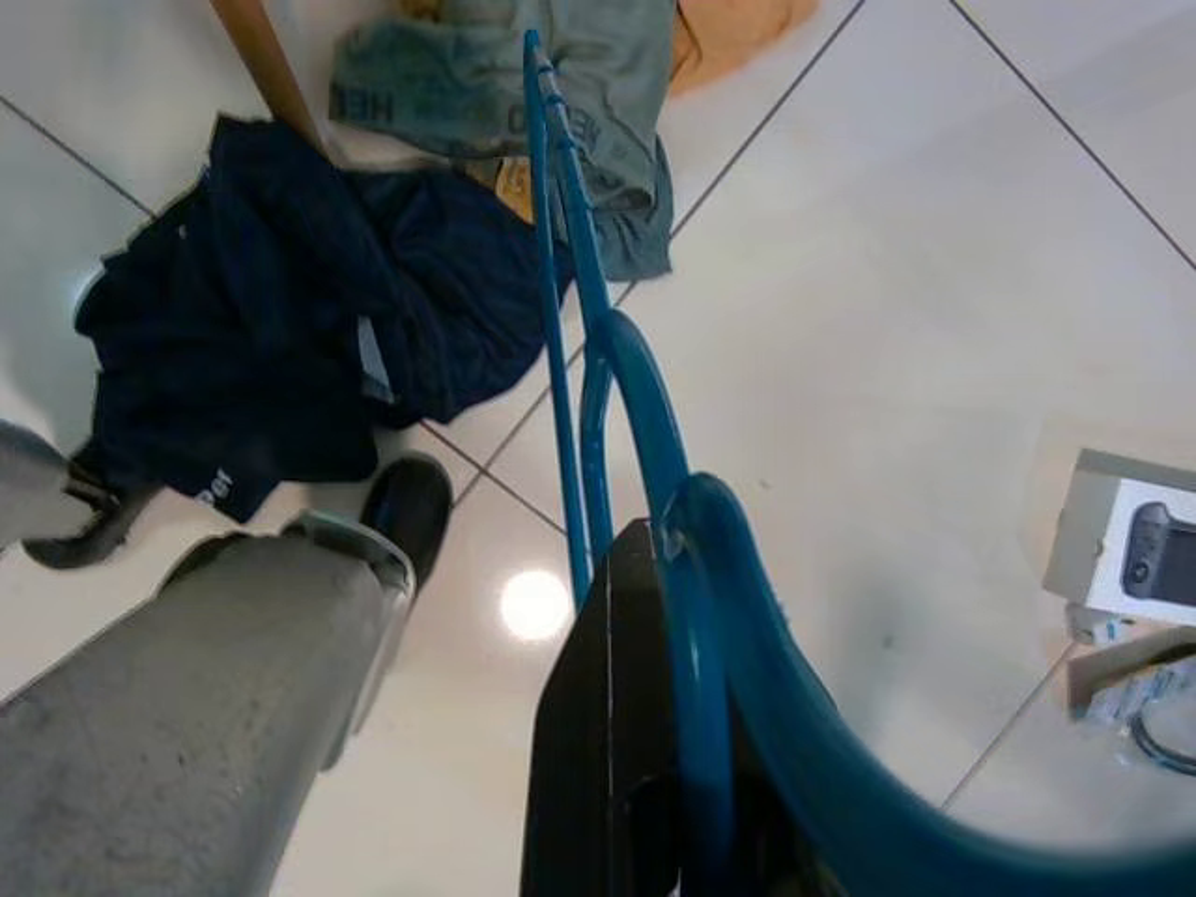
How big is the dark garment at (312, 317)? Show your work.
True span ≈ 26.7 cm
Edges: (259, 506), (354, 174)
Span in the image = √((354 - 259)² + (506 - 174)²) = 345 px
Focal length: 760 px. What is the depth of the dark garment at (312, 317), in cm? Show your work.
Depth = focal length · true span / span in the image = 760 · 26.7 / 345 = 58.8 cm
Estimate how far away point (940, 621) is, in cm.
73.9
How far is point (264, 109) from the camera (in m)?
0.584
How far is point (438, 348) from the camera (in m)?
0.582
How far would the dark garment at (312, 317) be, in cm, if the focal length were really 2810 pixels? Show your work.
Depth = focal length · true span / span in the image = 2810 · 26.7 / 345 = 217.5 cm
